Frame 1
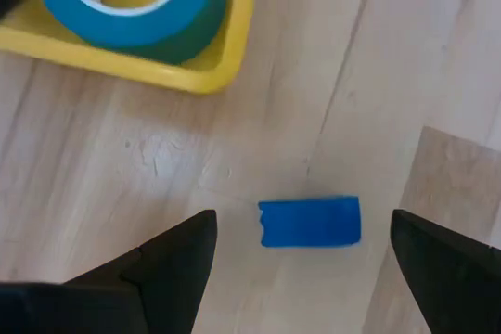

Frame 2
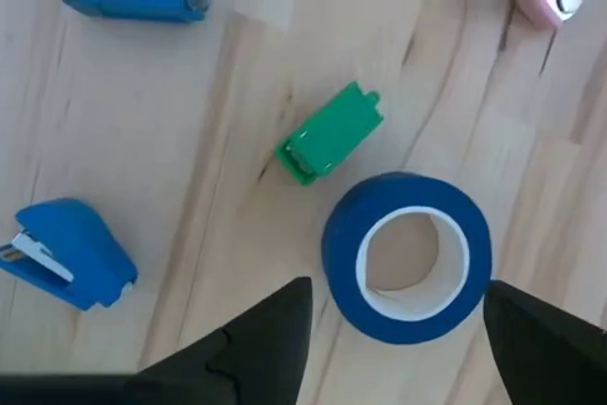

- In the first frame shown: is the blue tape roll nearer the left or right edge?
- Left.
